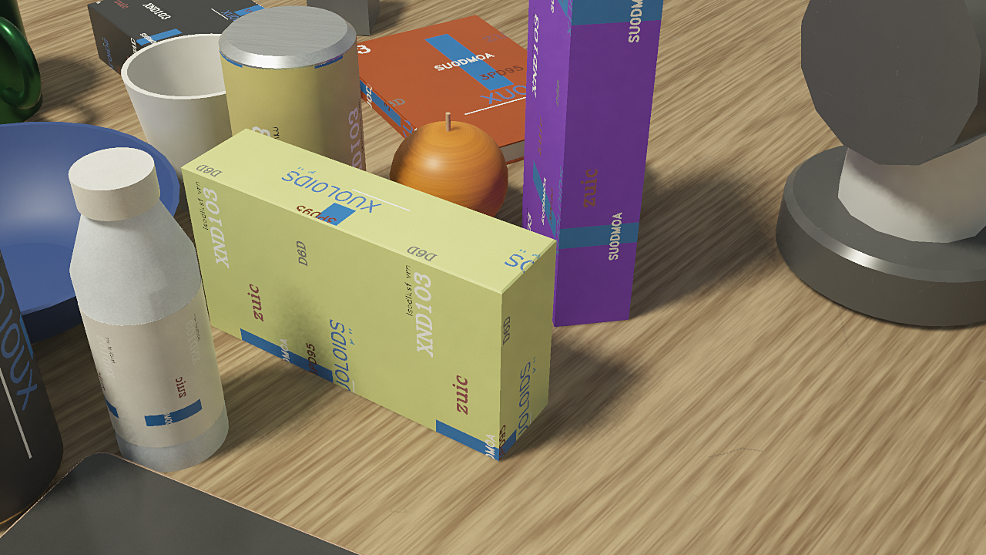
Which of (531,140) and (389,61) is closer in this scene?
(531,140)

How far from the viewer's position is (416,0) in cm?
85.7

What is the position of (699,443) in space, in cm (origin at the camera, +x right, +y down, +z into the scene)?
(9.0, 7.3, 47.2)

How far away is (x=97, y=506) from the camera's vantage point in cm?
43.0

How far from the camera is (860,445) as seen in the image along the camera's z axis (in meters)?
0.472

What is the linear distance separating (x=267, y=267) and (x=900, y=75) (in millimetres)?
294

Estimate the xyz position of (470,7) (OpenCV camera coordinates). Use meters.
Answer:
(-0.018, -0.212, 0.847)

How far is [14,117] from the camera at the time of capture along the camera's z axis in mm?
687

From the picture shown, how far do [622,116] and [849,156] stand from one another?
15.1cm

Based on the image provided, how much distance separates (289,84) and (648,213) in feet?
0.729

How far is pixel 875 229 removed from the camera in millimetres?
543

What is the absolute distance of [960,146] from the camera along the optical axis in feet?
1.607

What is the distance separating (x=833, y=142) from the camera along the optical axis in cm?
68.3

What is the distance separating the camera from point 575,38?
442mm

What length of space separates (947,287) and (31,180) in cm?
48.1

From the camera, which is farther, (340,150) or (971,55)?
(340,150)

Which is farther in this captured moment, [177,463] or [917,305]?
[917,305]
